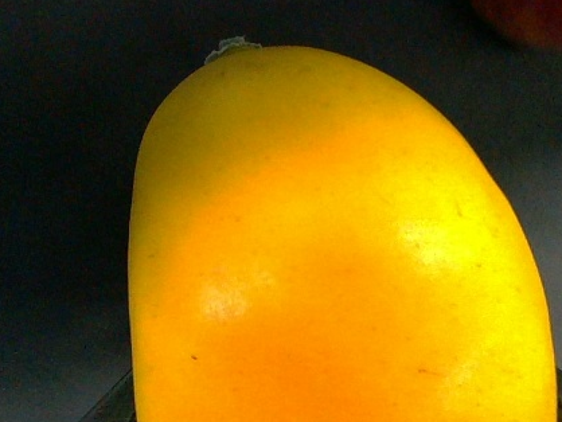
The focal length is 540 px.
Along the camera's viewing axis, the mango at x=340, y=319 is 63 millimetres out.
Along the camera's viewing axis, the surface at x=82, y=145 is 172 millimetres out.
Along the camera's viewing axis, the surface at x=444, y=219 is 67 millimetres out.
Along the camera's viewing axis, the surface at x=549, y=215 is 168 millimetres out.
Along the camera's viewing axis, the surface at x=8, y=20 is 180 millimetres out.
